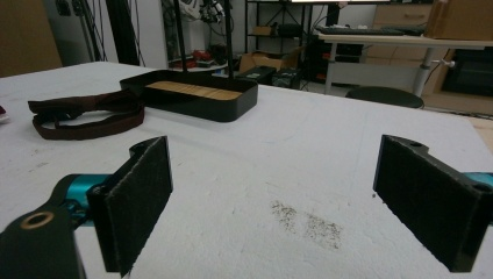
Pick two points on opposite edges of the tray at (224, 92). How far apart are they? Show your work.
True size ≈ 20.0 cm
Edge pixels: (120, 83), (254, 104)
Apparent size = √((254 - 120)² + (104 - 83)²) = 136 px
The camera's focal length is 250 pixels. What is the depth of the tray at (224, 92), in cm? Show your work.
Depth = focal length · true size / apparent size = 250 · 20.0 / 136 = 36.8 cm
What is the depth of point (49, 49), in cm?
143.4
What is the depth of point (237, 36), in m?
3.19
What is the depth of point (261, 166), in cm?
23.3
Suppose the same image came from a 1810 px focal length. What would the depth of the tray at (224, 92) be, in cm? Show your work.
Depth = focal length · true size / apparent size = 1810 · 20.0 / 136 = 266.2 cm
